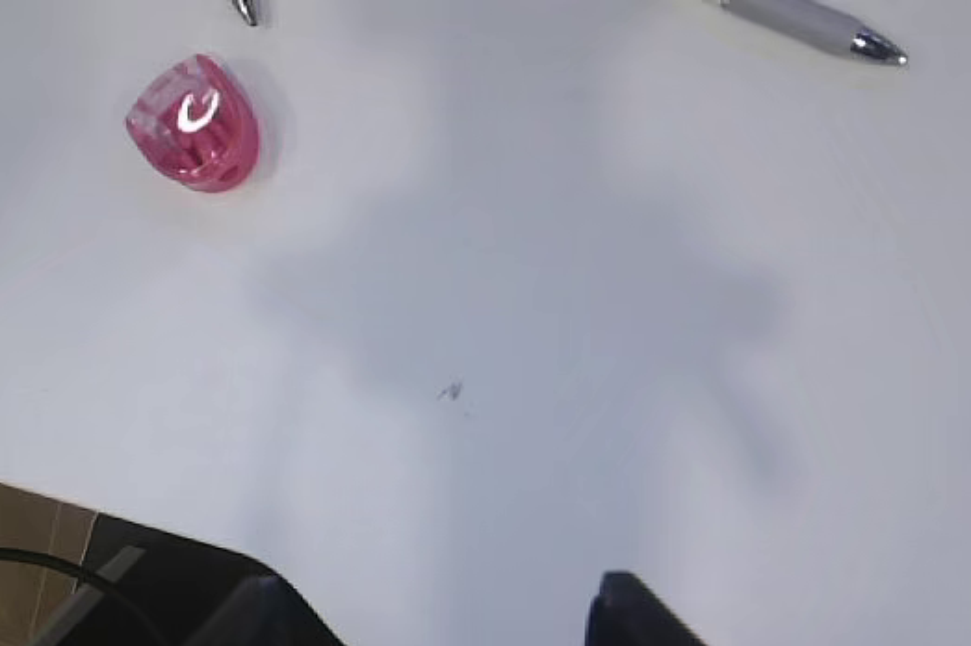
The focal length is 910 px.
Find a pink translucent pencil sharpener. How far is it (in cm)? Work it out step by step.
Position in the image: (194, 125)
Endpoints: (152, 83), (245, 176)
Span in pixels = sqrt((245 - 152)^2 + (176 - 83)^2) = 132 px
True span ≈ 4.2 cm
Distance from the camera = focal length * true span / span in pixels = 910 * 4.2 / 132 = 29.0 cm
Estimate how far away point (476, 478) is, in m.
0.301
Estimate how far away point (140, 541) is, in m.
0.928
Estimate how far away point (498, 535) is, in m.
0.299
